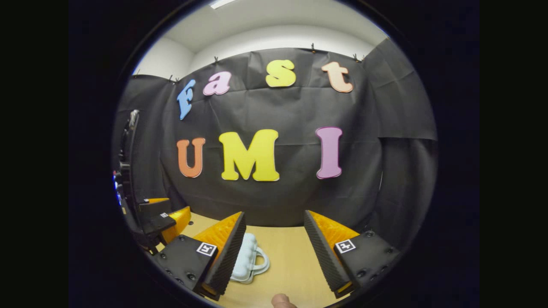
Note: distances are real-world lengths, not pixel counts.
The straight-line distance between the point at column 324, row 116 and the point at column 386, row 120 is forty-seven centimetres.
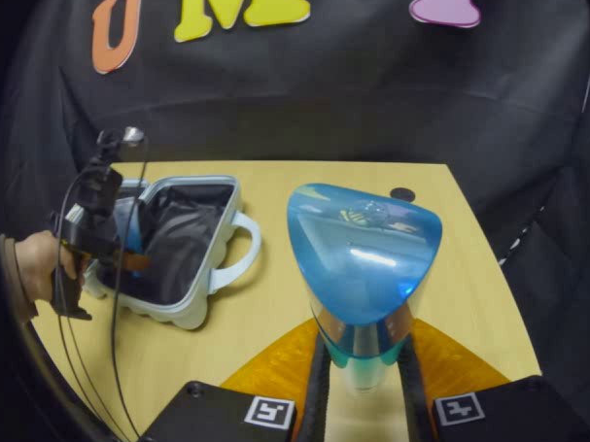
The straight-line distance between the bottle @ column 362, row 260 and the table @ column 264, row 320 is forty-four centimetres.
